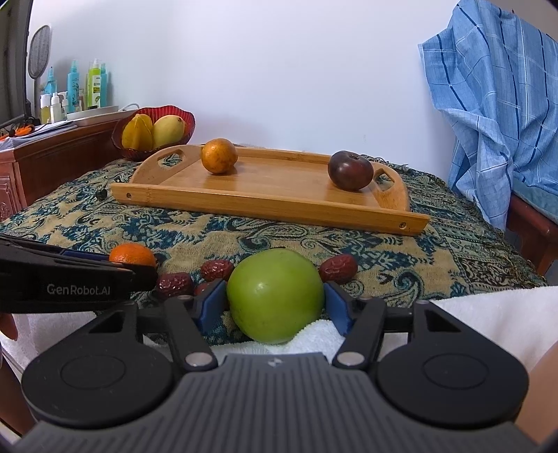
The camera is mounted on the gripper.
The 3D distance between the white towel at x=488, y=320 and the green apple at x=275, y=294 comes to six inches.
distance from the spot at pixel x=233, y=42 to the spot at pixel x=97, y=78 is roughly eighteen inches
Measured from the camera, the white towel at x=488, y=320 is five inches away.
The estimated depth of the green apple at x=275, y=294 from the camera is four inches.
